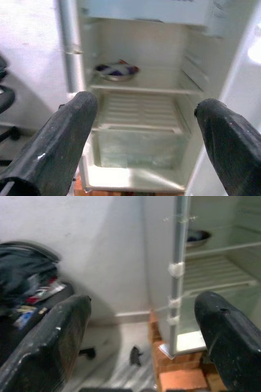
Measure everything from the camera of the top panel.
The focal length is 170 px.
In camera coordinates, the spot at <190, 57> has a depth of 26 in.
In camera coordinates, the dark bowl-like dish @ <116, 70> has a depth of 23 in.
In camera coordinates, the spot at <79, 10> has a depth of 14 in.
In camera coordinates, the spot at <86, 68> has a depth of 18 in.
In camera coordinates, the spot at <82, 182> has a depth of 26 in.
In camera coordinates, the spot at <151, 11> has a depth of 16 in.
